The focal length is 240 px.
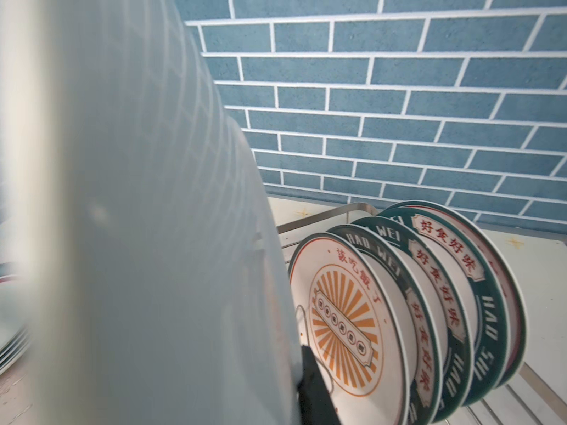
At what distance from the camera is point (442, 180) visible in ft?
1.471

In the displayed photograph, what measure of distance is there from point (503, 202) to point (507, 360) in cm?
37.5

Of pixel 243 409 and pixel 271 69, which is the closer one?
pixel 243 409

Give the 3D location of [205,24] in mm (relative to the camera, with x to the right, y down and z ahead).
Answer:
(-128, -286, 402)

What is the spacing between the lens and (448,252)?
0.711ft

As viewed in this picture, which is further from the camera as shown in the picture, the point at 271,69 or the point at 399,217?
the point at 271,69

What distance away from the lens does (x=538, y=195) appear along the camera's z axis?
16.53 inches

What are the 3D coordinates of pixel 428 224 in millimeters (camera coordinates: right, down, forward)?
(140, 11, 231)

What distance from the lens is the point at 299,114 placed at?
17.65 inches

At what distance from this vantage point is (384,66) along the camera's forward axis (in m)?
0.367

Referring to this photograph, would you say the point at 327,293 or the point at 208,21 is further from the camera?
the point at 208,21

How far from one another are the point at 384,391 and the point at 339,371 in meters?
0.058

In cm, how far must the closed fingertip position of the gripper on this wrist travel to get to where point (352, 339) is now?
14.7

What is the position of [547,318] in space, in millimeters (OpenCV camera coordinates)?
(369, 138, 327)

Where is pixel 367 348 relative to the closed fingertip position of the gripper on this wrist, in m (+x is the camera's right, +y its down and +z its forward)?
(0.072, 0.053, 0.106)

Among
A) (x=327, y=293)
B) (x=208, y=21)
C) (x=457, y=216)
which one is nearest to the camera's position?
(x=457, y=216)

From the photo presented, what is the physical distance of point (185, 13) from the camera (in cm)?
40.0

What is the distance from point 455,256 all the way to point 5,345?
574 mm

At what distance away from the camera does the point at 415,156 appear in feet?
1.426

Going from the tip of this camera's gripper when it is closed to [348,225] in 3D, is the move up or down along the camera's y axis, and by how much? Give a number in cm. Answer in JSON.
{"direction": "up", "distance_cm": 4.2}

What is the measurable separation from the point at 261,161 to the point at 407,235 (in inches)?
15.02

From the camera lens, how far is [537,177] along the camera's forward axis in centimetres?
40.3

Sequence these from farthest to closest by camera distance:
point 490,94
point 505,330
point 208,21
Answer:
point 208,21, point 490,94, point 505,330

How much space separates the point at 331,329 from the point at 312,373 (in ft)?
0.604

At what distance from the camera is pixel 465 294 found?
0.199m

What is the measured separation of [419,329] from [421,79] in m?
0.344

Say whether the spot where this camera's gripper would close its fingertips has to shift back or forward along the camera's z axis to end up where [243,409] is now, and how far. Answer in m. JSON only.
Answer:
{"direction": "back", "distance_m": 0.030}
